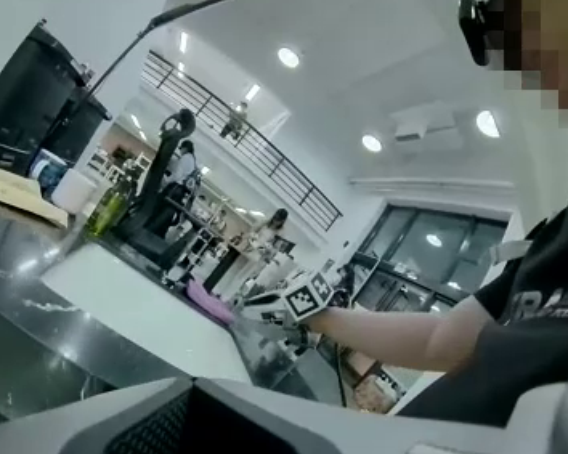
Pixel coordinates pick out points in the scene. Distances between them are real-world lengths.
I'd like to know the distance between point x=29, y=125 and point x=304, y=52. Answer: 17.2 feet.
Depth to point x=320, y=254, please. Answer: 22.6 feet.
Compare the depth of point x=371, y=212 and point x=29, y=125; which is closer to the camera? Answer: Point x=29, y=125.
Point x=329, y=355 and point x=106, y=337: which is further from the camera? Answer: Point x=329, y=355.
Camera-wise, point x=109, y=332 or point x=304, y=52, which is closer? Answer: Point x=109, y=332.
How far does point x=109, y=332 sit from point x=320, y=254? Answer: 22.3 feet.
